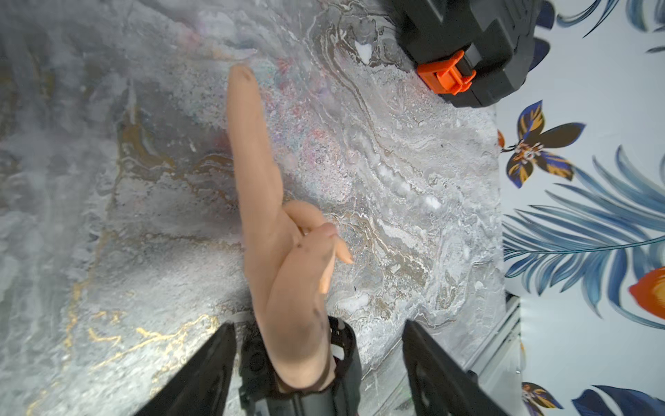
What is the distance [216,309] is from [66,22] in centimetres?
16.4

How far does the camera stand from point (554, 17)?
0.346 metres

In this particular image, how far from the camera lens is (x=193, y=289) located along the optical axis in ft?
0.482

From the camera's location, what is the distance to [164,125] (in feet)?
0.453

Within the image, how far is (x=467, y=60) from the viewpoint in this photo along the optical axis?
0.234 m

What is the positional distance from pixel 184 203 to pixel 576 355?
655 mm

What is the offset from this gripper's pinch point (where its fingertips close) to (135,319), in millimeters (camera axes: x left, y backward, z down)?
(106, -35, 10)

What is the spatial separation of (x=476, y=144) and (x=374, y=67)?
0.255 m

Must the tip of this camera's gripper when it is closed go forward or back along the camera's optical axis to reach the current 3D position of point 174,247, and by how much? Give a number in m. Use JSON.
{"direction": "forward", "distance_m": 0.046}

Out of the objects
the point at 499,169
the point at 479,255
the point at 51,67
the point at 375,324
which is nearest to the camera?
the point at 51,67

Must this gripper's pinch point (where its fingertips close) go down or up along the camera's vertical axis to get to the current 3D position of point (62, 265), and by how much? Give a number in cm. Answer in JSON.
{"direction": "up", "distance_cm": 2.2}

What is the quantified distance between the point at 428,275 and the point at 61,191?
34.1 cm

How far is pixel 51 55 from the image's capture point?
0.112m

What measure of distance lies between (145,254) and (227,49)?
0.435 feet

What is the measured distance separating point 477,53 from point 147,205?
311 mm

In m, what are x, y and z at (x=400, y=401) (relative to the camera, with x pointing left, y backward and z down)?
(-0.091, -0.271, 0.215)

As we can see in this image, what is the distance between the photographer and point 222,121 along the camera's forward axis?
15.7 cm

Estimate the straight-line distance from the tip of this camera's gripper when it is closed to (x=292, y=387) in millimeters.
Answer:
48

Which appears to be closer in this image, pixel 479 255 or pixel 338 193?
pixel 338 193

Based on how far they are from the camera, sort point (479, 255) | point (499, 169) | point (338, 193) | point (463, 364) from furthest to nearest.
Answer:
point (499, 169) → point (479, 255) → point (463, 364) → point (338, 193)

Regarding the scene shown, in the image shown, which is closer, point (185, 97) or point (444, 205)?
point (185, 97)

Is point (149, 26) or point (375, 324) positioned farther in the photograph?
point (375, 324)

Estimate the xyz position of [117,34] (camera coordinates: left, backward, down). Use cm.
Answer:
(11.1, -12.6, -8.6)

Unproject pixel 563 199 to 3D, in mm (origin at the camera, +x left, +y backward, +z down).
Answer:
(-397, -382, -6)

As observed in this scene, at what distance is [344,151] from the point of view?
0.219 m

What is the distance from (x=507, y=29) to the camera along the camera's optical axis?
23.0cm

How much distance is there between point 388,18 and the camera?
0.254m
